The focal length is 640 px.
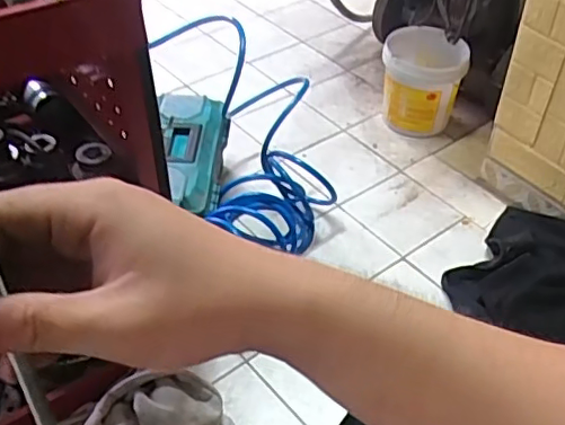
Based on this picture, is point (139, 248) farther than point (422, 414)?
No

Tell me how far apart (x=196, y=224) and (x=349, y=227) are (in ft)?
3.708

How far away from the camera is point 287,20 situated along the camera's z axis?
221.6 cm

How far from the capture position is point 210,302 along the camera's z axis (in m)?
0.262

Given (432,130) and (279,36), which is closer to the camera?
(432,130)

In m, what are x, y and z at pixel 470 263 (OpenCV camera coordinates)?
(0.396, 0.107, 1.317)

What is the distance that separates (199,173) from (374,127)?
62.5 cm

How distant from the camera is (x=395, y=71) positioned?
156.8 cm

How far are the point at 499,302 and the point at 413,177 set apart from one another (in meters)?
0.481

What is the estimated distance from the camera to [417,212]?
1448mm

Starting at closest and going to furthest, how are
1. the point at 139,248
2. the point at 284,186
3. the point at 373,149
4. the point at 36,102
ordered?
the point at 139,248
the point at 36,102
the point at 284,186
the point at 373,149

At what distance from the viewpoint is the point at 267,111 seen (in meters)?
1.681

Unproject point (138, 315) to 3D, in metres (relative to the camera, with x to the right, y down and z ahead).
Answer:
(-0.055, 0.040, 0.249)

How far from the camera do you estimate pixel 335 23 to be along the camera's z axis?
2229mm

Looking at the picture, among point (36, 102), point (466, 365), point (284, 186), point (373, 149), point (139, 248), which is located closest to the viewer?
point (139, 248)

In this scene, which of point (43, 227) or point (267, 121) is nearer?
point (43, 227)

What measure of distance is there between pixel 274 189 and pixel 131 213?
1073mm

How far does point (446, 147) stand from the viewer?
167.0 centimetres

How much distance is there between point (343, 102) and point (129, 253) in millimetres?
1607

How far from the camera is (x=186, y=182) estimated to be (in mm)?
1247

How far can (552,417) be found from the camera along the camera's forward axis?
0.993ft

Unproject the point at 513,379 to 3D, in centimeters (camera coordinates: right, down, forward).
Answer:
(11.3, 8.2, 30.2)

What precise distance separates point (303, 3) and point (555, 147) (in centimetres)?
126.3
